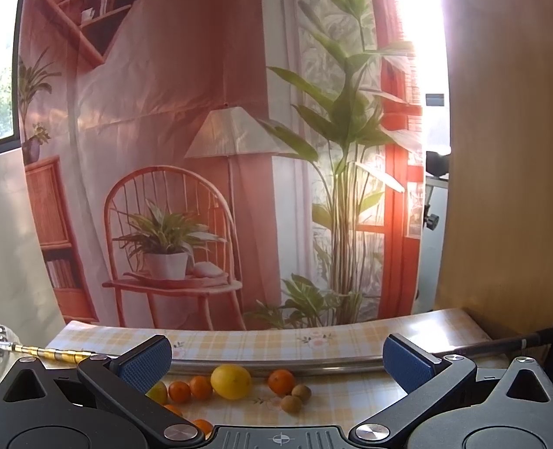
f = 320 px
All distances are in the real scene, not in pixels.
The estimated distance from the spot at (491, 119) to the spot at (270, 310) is seventy-six centimetres.
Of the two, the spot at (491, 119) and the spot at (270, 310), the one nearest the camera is the spot at (491, 119).
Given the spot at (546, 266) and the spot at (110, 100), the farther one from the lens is the spot at (110, 100).
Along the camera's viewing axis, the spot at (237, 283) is ninety-two centimetres out.
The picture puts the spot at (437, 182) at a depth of ninety-six centimetres.
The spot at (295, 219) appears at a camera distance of eighty-four centimetres.
